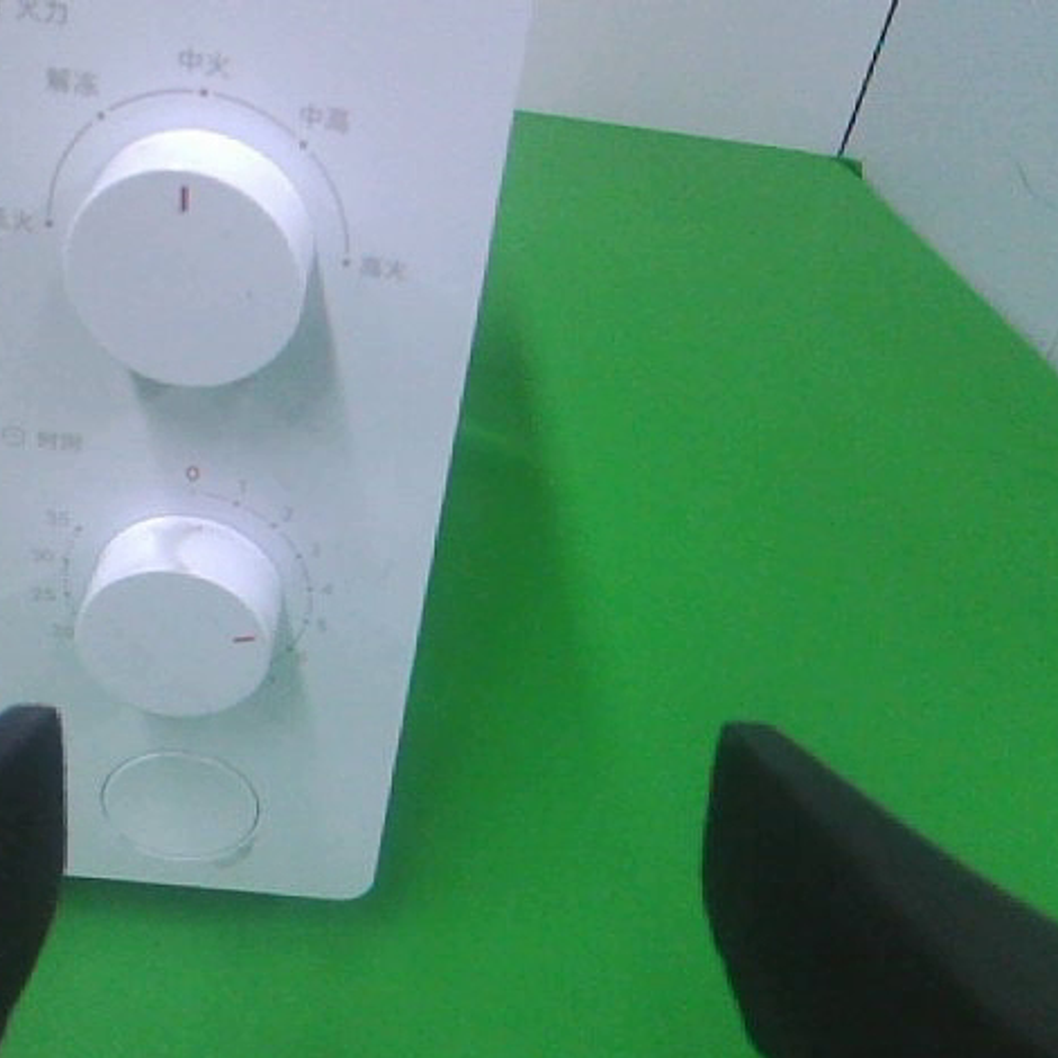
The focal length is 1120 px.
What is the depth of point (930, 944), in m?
0.084
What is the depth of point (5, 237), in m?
0.185
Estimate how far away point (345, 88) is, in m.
0.172
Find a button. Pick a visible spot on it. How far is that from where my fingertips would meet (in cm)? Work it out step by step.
Where the fingertips would meet: at (401, 792), depth ≈ 12.0 cm
Button: at (181, 804), depth ≈ 25.5 cm
Ahead = object depth - fingertip depth = 25.5 - 12.0 = 13.5 cm
Right of the fingertips ≈ -5.0 cm
Down from the fingertips ≈ 3.7 cm
Straight-line distance = sqrt(ahead^2 + right^2 + down^2) = sqrt(13.5^2 + (-5.0)^2 + 3.7^2) = 14.9 cm
